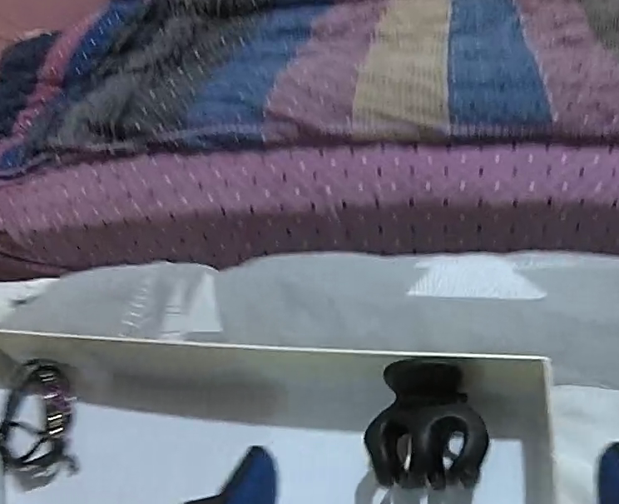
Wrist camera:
The point at (143, 328) — depth (millimetres)? Roughly is fine.
288 millimeters.
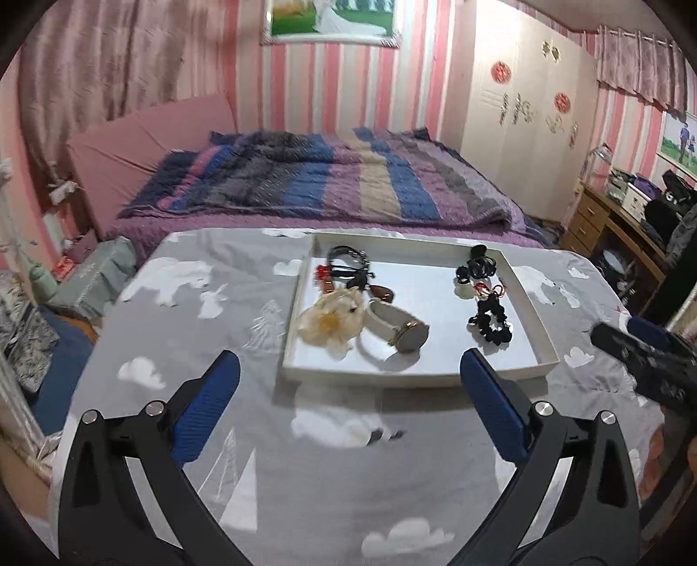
The point at (399, 129) — depth (millimetres)? Roughly is fine.
2470 millimeters.
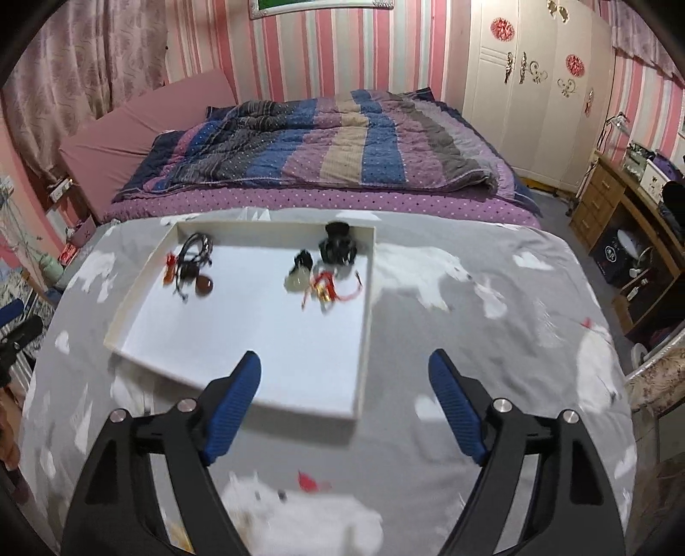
The point at (341, 93) — depth (millimetres)? Roughly is fine.
2093 millimeters.
